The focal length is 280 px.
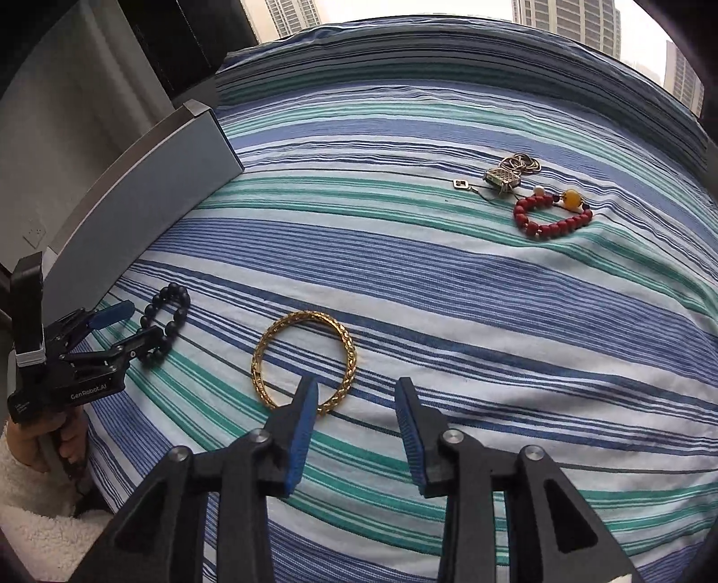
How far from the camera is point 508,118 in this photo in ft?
0.806

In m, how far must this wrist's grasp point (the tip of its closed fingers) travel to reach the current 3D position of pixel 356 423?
0.024

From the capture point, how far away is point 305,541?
0.108 meters

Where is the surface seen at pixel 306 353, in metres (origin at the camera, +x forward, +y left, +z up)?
(0.161, 0.029, -0.026)

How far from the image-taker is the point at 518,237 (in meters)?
0.167

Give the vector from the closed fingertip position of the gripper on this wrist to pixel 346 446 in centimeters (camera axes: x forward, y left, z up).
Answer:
(0.2, 0.6, -3.5)

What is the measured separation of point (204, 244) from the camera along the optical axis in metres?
0.238

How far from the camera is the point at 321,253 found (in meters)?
0.196

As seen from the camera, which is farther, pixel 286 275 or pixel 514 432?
pixel 286 275

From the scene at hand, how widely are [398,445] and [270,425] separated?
7.3 cm

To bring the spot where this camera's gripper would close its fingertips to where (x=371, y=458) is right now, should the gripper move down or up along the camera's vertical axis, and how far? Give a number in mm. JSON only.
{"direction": "down", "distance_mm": 39}

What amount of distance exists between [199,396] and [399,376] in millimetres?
135

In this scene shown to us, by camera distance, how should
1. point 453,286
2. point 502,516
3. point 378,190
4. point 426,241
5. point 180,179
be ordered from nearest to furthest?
point 502,516 → point 453,286 → point 426,241 → point 378,190 → point 180,179

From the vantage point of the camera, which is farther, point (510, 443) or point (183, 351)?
point (183, 351)

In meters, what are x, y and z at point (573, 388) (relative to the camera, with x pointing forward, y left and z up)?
(0.113, -0.121, -0.044)

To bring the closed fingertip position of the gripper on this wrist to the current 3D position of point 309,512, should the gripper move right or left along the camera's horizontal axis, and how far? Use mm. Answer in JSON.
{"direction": "left", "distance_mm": 26}

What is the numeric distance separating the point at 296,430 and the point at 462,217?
178 mm

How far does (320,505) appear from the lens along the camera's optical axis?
118 millimetres

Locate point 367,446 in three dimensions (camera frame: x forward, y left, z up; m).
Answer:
(0.130, -0.006, -0.071)

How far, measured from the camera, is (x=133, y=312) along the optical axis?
0.223 metres

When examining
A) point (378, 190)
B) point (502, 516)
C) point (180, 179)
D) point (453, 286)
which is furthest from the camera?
point (180, 179)

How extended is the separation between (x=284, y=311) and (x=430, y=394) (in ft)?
0.347

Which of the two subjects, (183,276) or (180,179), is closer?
(183,276)

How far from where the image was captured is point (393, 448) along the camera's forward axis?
0.126 m

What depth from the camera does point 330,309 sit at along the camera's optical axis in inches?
6.78

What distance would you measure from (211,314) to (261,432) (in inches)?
5.83

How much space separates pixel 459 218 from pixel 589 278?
108mm
